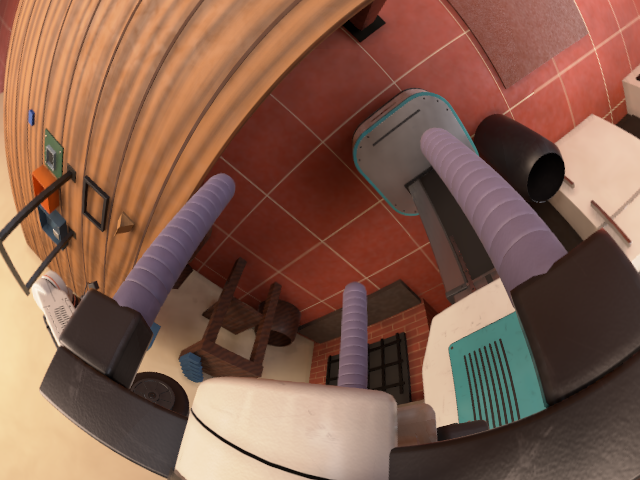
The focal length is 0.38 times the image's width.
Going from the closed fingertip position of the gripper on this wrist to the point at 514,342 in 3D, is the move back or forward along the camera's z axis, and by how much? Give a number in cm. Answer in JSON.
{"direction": "forward", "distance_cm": 8.3}

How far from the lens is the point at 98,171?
45.2cm

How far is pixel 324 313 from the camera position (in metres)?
2.196

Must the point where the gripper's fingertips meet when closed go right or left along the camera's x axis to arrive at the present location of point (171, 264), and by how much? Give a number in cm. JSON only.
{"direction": "left", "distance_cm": 6.3}

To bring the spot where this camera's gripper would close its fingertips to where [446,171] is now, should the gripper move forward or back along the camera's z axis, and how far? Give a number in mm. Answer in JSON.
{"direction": "back", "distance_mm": 65}

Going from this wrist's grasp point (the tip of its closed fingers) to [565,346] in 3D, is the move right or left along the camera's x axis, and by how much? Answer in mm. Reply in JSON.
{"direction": "right", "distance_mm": 28}

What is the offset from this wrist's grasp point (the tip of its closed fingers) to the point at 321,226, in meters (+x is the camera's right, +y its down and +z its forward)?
(0.000, -0.069, 1.414)

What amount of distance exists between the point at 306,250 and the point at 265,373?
124.4 cm

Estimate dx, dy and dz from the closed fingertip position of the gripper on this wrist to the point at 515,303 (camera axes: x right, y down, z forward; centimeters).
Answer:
(2.6, 2.8, -10.7)

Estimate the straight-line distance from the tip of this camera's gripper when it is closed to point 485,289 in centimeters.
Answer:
30.8

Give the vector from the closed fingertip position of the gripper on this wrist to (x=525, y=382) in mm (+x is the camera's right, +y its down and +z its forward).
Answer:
(234, 186, 40)

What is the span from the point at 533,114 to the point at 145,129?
5.654 feet

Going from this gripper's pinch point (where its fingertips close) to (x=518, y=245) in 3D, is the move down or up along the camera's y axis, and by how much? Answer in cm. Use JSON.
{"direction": "down", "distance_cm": 1.8}

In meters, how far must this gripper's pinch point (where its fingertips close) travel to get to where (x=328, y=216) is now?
1.366

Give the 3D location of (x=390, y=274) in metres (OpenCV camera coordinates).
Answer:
(0.533, 0.261, 1.778)

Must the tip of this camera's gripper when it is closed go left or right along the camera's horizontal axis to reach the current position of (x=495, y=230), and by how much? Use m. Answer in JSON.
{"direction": "right", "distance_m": 0.031}

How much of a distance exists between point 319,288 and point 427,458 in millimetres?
1970

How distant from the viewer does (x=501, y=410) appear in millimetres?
181

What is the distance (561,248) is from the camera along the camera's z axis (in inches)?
1.22

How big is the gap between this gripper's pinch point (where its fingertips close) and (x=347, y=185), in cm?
125.2
